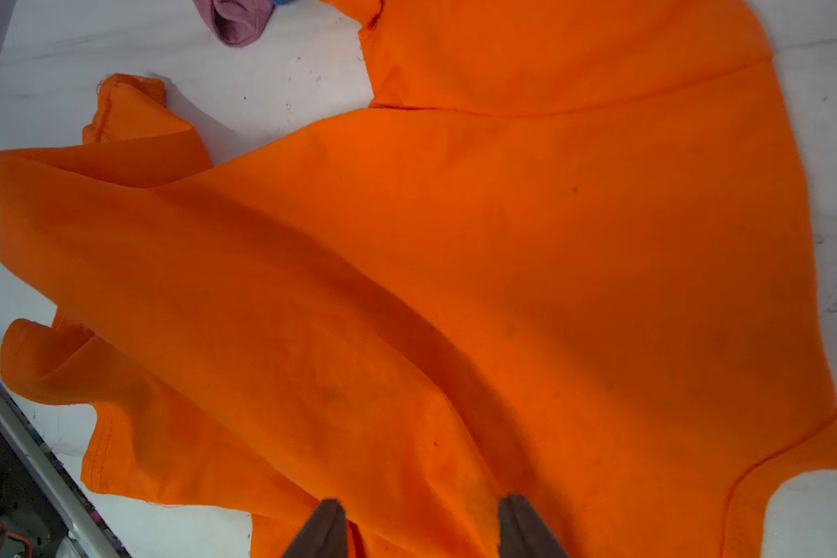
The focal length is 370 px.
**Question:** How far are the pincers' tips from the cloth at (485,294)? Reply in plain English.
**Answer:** 4.5 inches from the fingertips.

